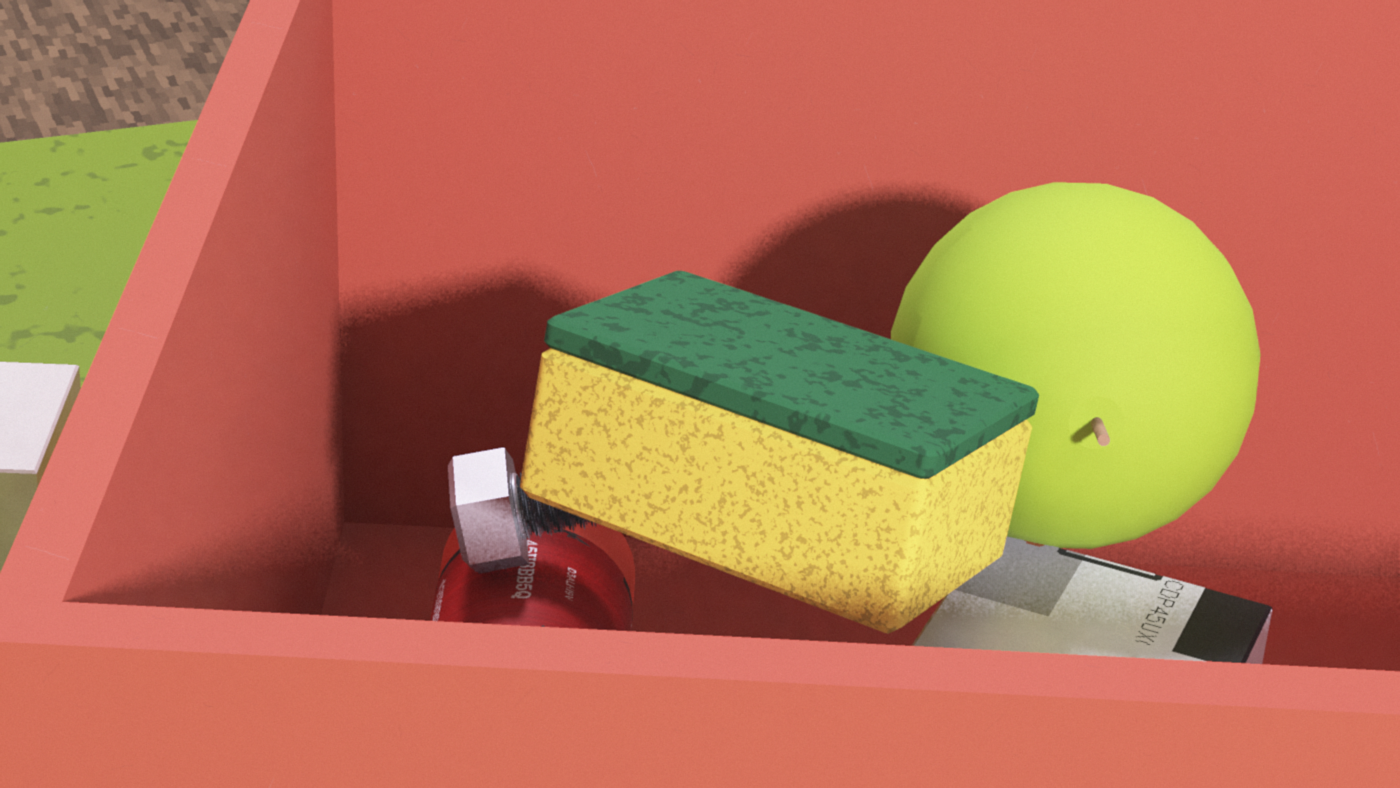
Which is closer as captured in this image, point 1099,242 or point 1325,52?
point 1099,242

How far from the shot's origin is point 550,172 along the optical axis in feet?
2.208

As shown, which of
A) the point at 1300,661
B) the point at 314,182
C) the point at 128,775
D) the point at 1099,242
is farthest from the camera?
the point at 1300,661

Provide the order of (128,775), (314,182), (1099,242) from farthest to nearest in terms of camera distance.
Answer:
(314,182) > (1099,242) > (128,775)

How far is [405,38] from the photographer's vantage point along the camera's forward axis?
2.153ft

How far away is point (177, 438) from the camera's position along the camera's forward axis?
48.4cm

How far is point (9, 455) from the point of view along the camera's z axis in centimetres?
65.6

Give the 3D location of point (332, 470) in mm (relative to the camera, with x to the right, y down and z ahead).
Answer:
(-93, 19, 697)

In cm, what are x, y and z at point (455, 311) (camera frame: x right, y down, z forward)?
(-6.2, -2.1, 69.3)

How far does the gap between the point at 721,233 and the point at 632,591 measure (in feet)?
0.304

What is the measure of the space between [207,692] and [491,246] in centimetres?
30.0

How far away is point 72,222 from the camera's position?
87.4 centimetres

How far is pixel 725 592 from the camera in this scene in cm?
70.6

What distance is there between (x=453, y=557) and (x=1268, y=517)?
219mm

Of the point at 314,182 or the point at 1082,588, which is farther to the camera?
the point at 314,182

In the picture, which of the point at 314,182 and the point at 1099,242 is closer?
the point at 1099,242

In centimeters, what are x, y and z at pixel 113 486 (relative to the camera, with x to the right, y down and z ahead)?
(-9.2, 1.5, 43.3)

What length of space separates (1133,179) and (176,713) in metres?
0.342

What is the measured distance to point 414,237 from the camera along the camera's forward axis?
2.241 ft

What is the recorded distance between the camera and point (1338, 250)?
2.226ft

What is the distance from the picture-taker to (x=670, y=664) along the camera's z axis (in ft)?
1.295

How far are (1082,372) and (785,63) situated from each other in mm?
139

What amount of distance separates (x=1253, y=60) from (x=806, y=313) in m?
0.149
